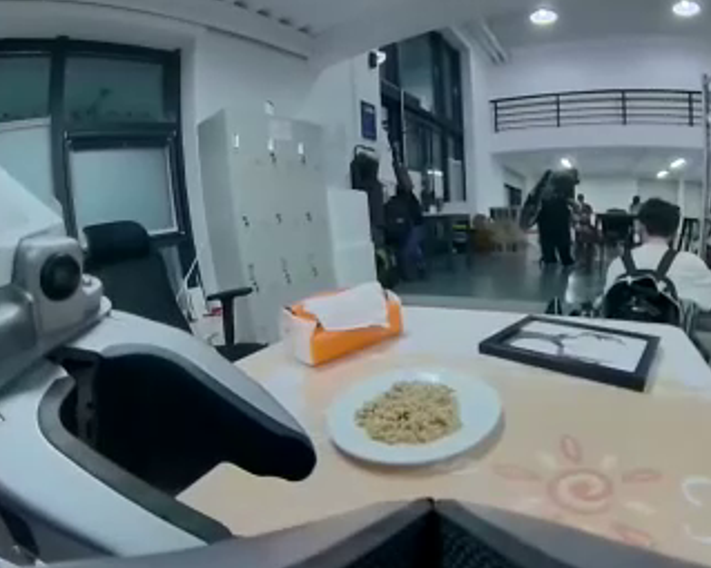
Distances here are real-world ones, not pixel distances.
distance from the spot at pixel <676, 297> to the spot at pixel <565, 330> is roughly 39.3 inches
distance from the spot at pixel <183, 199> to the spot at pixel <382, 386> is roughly 108.0 inches
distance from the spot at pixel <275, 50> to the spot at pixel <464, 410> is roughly 137.4 inches
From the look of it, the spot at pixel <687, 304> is 34.5 inches from the camera.
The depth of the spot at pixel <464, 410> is 10.0 inches.
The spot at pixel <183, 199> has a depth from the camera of 101.6 inches.
